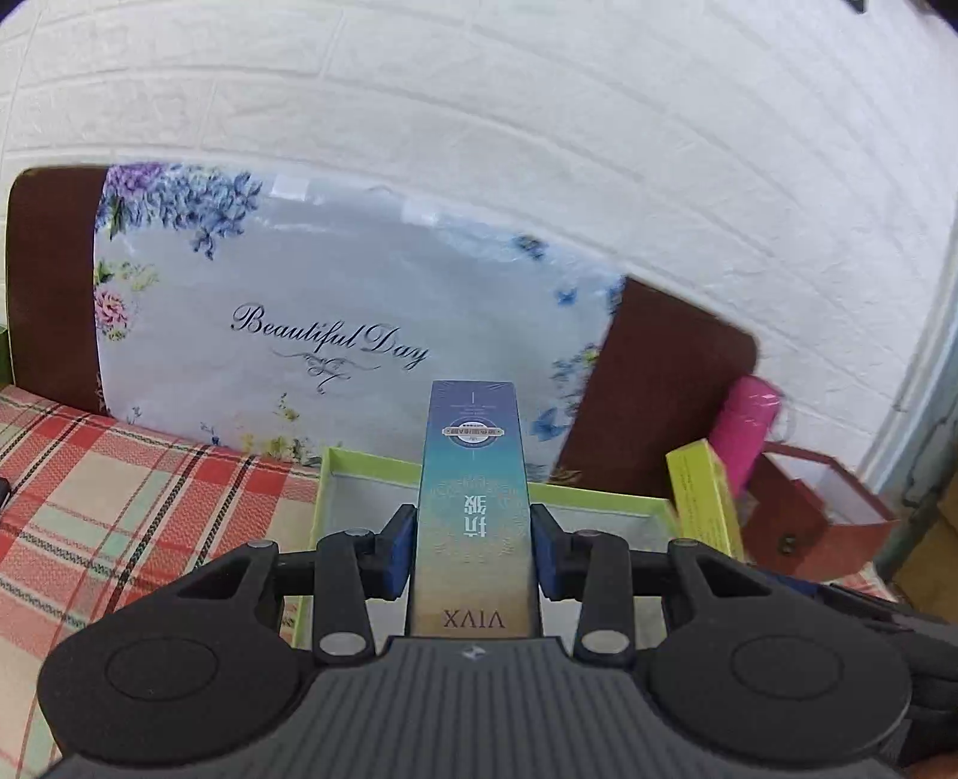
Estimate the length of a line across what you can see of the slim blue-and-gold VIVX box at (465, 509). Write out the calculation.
Actual span: about 3.4 cm
Opposite edges: (418, 508), (529, 511)
Span in the image = sqrt((529 - 418)^2 + (511 - 508)^2) = 111 px
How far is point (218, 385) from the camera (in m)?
0.362
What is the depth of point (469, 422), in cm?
16.0
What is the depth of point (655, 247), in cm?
38.4
